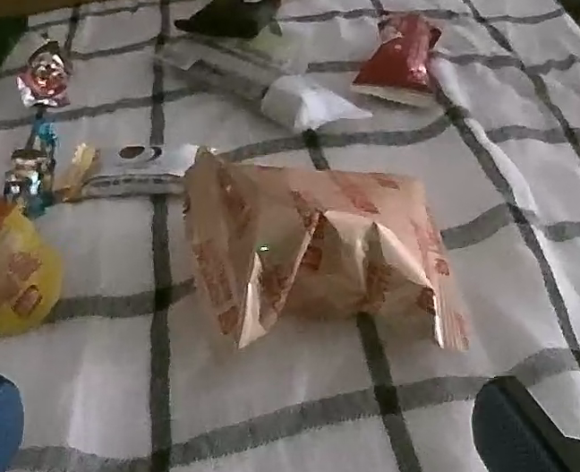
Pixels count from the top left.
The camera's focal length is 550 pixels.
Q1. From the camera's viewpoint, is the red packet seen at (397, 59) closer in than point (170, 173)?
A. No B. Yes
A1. A

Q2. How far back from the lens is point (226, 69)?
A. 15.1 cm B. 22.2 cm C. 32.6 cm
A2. B

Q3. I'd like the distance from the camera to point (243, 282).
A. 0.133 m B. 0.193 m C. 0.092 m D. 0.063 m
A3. A

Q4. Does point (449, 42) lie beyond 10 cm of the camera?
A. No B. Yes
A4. B

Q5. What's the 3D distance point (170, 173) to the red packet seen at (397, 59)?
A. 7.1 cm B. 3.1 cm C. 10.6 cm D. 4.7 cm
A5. C

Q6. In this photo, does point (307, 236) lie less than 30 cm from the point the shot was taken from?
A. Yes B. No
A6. A

